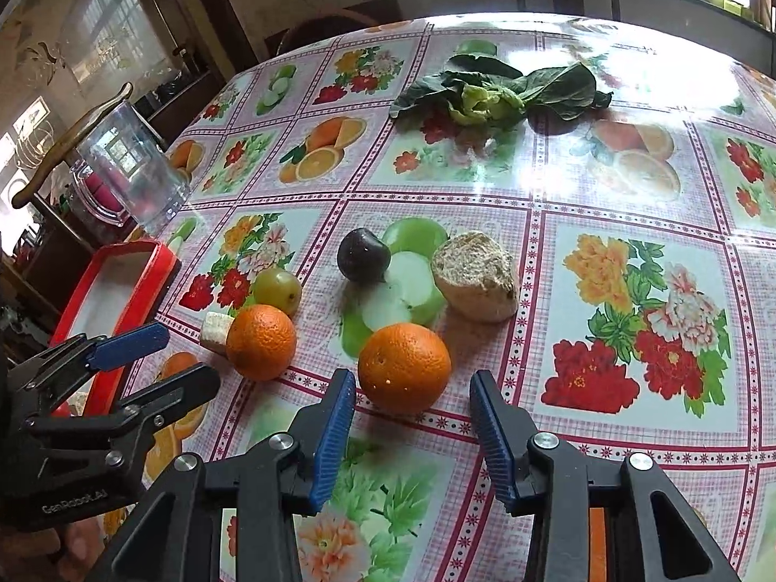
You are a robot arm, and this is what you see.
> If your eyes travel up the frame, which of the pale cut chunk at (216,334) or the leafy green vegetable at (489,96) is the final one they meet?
the leafy green vegetable
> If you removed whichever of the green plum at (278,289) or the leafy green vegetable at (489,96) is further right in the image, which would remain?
the green plum
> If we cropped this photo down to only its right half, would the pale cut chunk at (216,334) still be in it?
no
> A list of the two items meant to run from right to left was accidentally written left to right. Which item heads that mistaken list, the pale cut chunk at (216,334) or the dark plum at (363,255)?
the pale cut chunk
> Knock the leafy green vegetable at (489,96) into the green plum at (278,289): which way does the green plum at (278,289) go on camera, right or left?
left
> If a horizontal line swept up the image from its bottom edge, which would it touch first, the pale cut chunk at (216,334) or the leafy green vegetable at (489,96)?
the pale cut chunk
